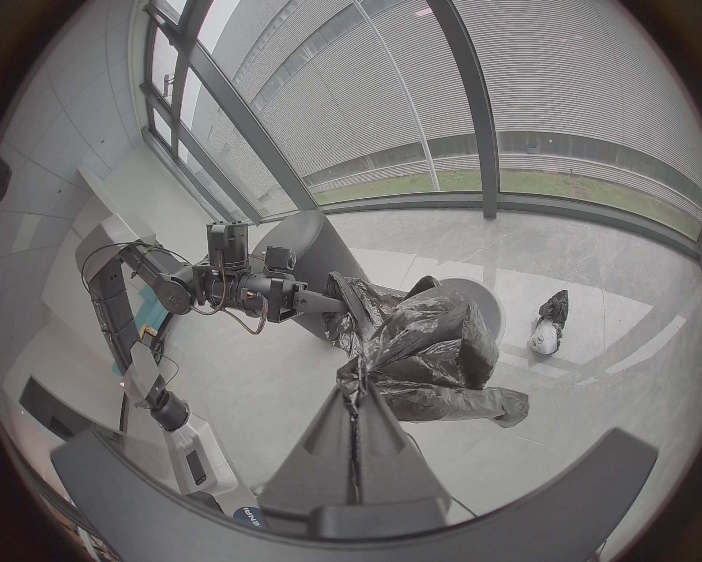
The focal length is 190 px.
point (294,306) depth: 9 inches
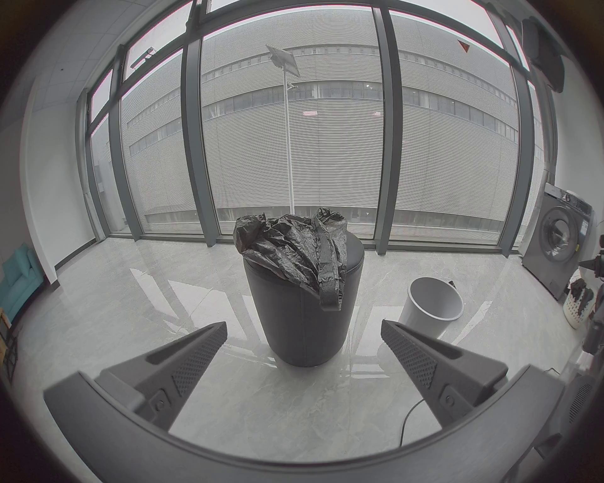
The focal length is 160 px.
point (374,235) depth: 48 inches
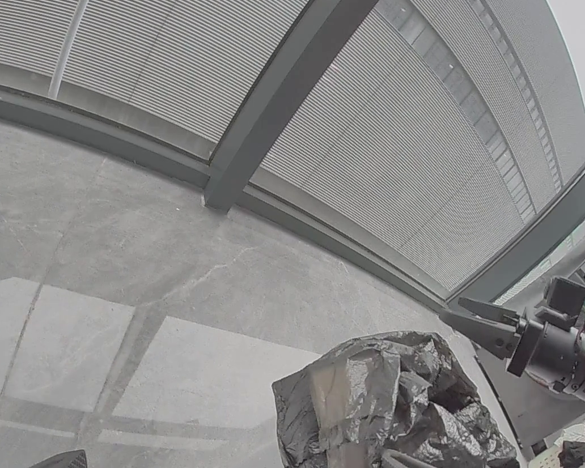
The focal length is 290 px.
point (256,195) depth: 31 inches
